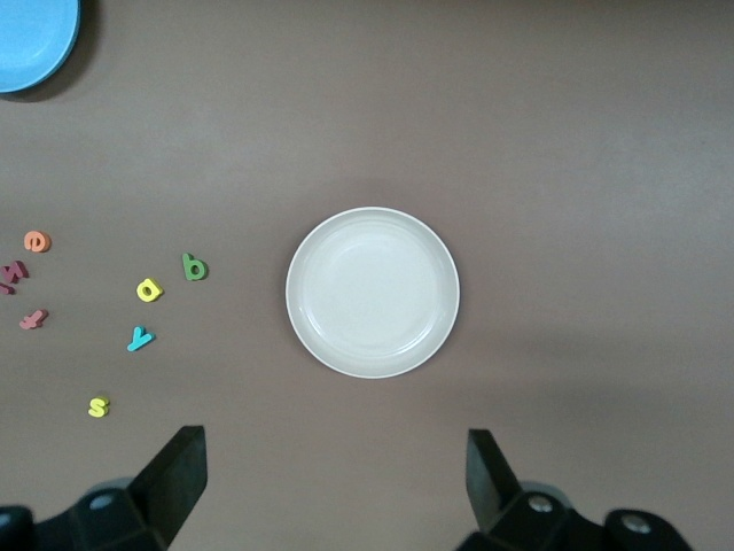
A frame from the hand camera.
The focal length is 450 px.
Query: How far is the spot at (350, 482) from where the picture was taken?
(A) 1598 mm
(B) 2695 mm
(C) 562 mm
(D) 948 mm
Result: C
Query: camera to the spot at (6, 351) distance pls
(A) 1084 mm
(B) 560 mm
Result: B
Query: Camera-to-spot at (562, 330) range?
(A) 529 mm
(B) 306 mm
Result: A
Query: Camera distance of the spot at (423, 43)?
(A) 498 mm
(B) 778 mm
Result: A
Query: i need the depth for the spot at (282, 148)
(A) 517 mm
(B) 327 mm
(C) 817 mm
Result: A
Query: The spot at (123, 24) is how far from the camera?
(A) 141 mm
(B) 965 mm
(C) 509 mm
(D) 268 mm
Result: C
Query: Depth of the spot at (276, 405) from the viewer?
(A) 554 mm
(B) 949 mm
Result: A
